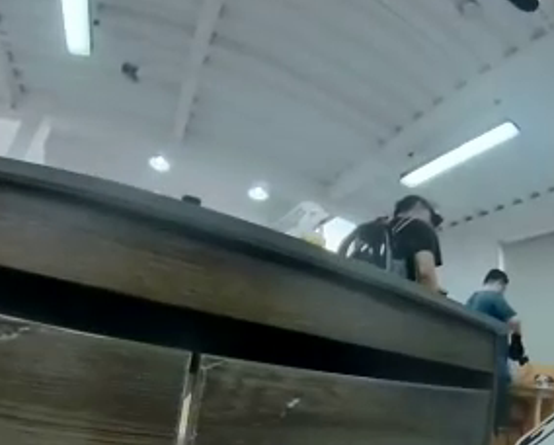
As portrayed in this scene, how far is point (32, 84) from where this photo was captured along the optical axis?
2.581 metres

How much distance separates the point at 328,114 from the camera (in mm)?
2856

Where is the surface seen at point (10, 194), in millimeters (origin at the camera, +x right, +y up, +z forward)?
(-161, 28, 148)

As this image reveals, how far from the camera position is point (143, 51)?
237.2 cm

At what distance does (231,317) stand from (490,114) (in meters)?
3.056

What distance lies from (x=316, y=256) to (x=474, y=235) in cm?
445.1

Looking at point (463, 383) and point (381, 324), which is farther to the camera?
point (463, 383)

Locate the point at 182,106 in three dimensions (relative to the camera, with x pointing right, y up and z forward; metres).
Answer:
(-0.847, 1.106, 2.721)

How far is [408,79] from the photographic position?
2.343 meters

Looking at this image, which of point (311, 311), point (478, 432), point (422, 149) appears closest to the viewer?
point (311, 311)

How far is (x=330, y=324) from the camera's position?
214 mm

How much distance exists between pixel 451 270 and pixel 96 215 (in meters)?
4.579

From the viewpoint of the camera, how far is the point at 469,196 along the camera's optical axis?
3.499 metres

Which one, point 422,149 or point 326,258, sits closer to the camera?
point 326,258

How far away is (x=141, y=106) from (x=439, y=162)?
9.484 ft

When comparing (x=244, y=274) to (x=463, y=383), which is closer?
(x=244, y=274)

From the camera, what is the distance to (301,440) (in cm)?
17.5

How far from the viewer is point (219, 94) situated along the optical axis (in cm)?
277.5

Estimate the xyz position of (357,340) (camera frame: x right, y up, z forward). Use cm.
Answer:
(6.7, -9.2, 22.1)

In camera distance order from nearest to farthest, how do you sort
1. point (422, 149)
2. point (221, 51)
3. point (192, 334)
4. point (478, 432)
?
1. point (192, 334)
2. point (478, 432)
3. point (221, 51)
4. point (422, 149)

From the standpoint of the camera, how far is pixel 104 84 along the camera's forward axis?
2670mm

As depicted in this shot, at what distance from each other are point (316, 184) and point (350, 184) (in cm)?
48.8

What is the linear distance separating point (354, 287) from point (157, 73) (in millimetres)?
2971
